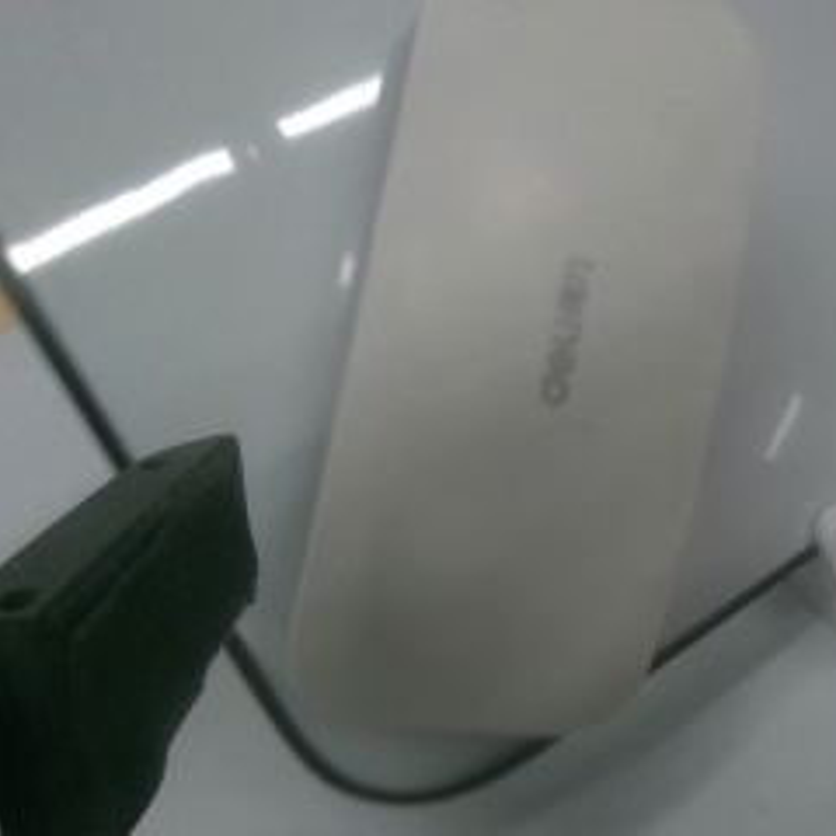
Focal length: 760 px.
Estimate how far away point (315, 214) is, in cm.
12.4
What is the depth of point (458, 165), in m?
0.113
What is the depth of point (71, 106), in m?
0.115
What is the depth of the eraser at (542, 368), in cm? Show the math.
Actual span ≈ 5.6 cm
Edges: (351, 334), (714, 400)
Apparent span = sqrt((714 - 351)^2 + (400 - 334)^2) = 369 px
Depth = focal length * actual span / apparent span = 760 * 5.6 / 369 = 11.5 cm
